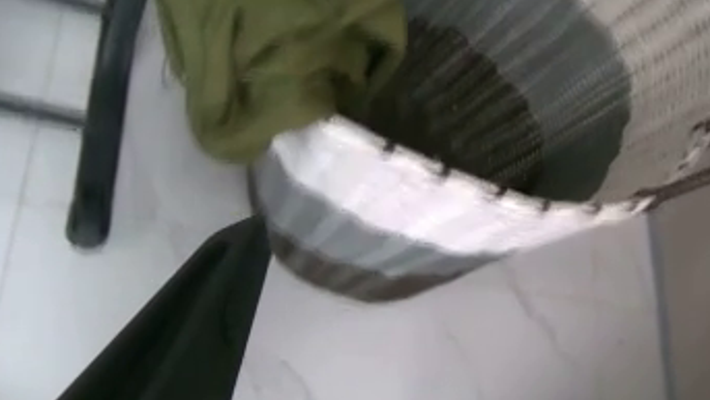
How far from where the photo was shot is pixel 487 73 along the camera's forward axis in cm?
89.3

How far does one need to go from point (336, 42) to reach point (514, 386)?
69.3 cm

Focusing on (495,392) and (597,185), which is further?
(495,392)

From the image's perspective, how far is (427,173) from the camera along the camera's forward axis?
1.407 ft

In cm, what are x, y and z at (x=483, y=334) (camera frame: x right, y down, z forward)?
(18.8, 19.7, 95.3)

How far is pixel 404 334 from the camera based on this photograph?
0.90 meters

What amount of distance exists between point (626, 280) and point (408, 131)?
49.2cm

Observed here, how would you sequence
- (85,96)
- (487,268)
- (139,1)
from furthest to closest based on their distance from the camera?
(487,268)
(85,96)
(139,1)

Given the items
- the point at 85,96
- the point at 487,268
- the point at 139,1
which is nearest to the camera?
the point at 139,1

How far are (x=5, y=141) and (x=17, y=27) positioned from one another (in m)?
0.13

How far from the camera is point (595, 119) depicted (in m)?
0.82

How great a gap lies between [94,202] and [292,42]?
1.421ft

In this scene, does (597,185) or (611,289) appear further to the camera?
(611,289)

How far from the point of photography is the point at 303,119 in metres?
0.41

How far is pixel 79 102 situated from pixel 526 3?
1.706ft

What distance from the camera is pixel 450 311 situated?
3.080 ft

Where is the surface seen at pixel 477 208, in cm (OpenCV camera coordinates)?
(8.7, 0.6, 46.6)

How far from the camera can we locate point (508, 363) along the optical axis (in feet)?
3.14

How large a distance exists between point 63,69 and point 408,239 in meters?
0.48

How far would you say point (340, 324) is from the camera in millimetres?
866

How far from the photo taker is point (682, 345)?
1077 millimetres

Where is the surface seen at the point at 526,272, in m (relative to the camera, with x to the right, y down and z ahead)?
(0.269, 0.113, 1.017)
